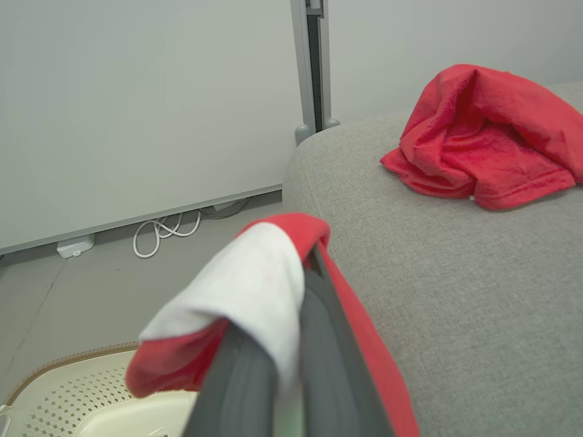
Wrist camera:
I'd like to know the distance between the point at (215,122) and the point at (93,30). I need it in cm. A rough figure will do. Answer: 28
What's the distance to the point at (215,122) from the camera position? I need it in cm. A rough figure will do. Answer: 70
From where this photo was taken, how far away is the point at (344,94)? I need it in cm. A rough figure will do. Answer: 72
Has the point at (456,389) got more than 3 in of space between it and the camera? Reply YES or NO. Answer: YES.
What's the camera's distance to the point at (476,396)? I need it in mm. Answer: 174
